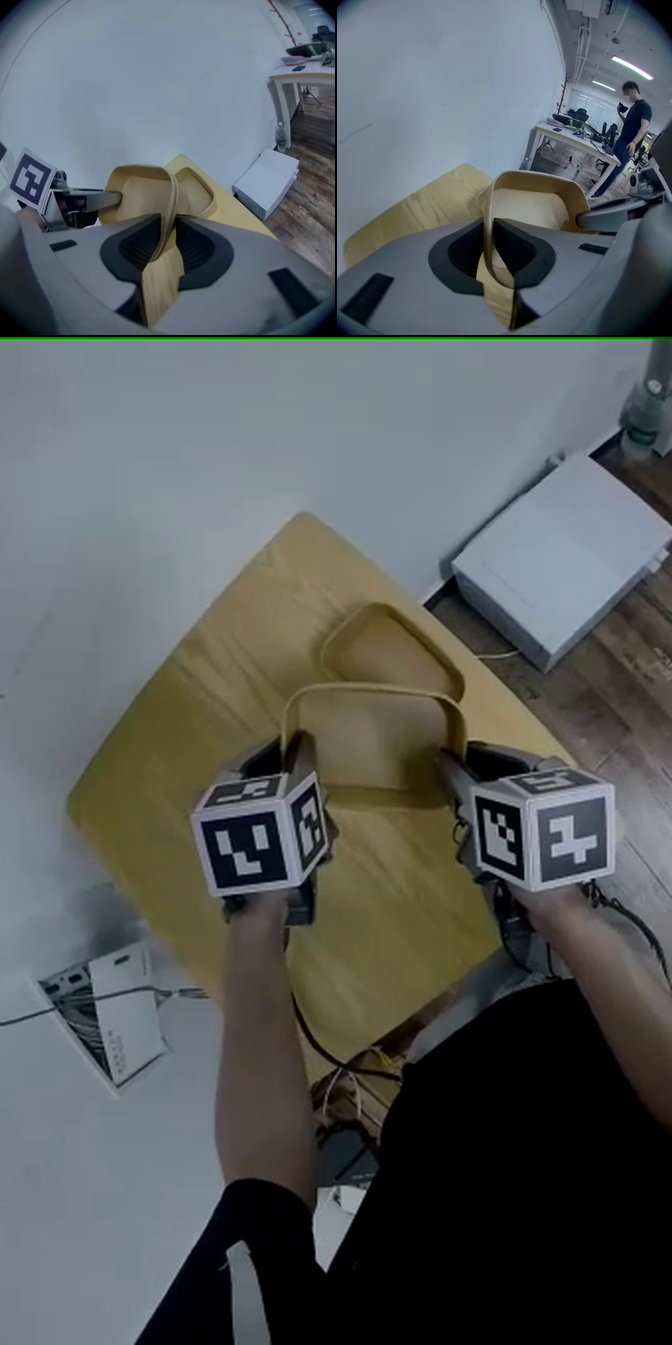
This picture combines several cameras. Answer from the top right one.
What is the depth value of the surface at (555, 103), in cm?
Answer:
174.8 centimetres
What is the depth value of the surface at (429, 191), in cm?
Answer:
26.2 centimetres
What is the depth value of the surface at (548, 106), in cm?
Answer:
129.3 centimetres
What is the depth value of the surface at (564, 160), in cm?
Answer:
210.4 centimetres
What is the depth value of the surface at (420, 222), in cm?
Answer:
18.5 centimetres
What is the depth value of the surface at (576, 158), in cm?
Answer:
225.9 centimetres
